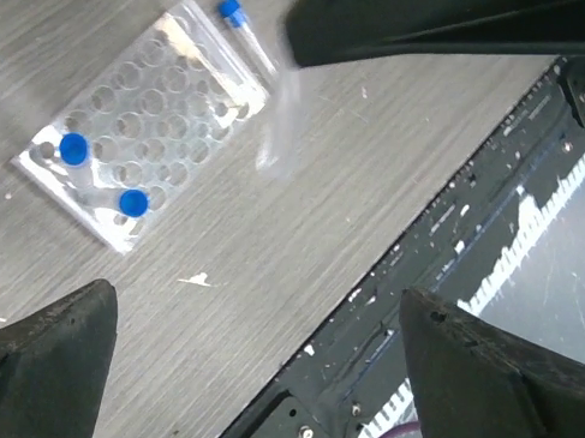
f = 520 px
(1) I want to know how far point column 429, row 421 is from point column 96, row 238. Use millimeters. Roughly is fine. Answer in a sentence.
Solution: Point column 429, row 421 and point column 96, row 238 sit about 240 millimeters from each other.
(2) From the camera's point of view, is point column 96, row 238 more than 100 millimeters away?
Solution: yes
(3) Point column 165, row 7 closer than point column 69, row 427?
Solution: no
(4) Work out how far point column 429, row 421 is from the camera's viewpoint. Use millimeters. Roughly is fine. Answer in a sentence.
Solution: Point column 429, row 421 sits 123 millimeters from the camera.
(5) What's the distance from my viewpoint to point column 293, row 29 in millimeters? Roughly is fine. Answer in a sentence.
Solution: The z-distance from the camera to point column 293, row 29 is 118 millimeters.
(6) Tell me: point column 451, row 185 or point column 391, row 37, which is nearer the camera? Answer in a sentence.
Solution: Measured from the camera, the closer of point column 451, row 185 and point column 391, row 37 is point column 391, row 37.
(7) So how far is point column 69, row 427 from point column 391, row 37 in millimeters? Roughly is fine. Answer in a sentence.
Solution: Point column 69, row 427 and point column 391, row 37 sit about 112 millimeters from each other.
